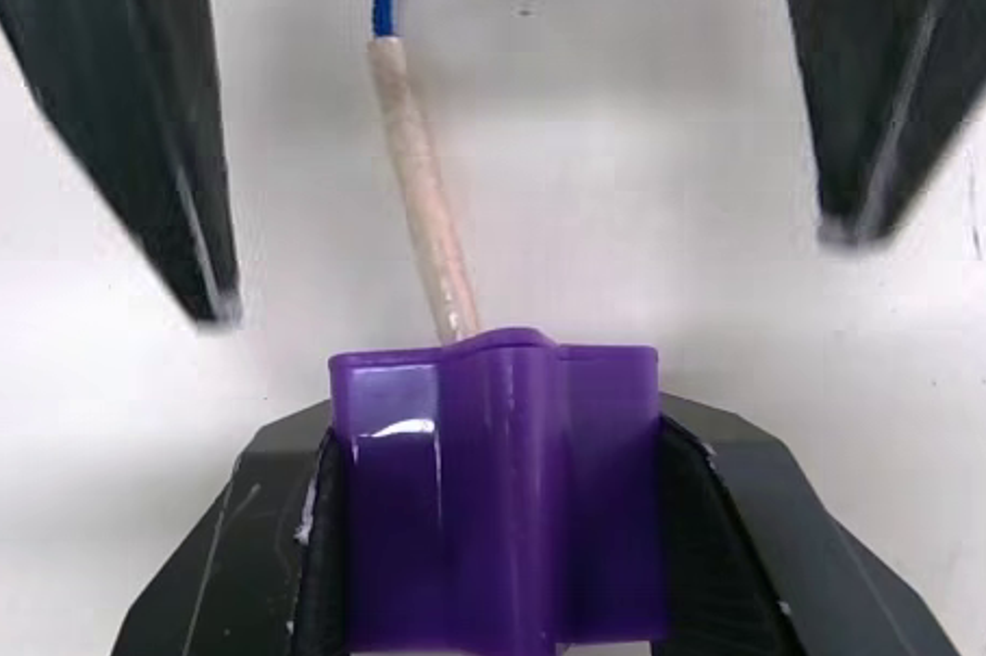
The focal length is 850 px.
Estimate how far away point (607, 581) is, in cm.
7.9
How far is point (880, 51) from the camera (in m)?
0.062
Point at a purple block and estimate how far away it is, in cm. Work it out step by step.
Pixel: (496, 494)
Endpoints: (348, 510), (656, 490)
Size in the image = √((656 − 348)² + (510 − 490)²) = 309 px
True size ≈ 2.9 cm
Distance = focal length × true size / size in the image = 850 × 2.9 / 309 = 8.0 cm
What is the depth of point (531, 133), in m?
0.106
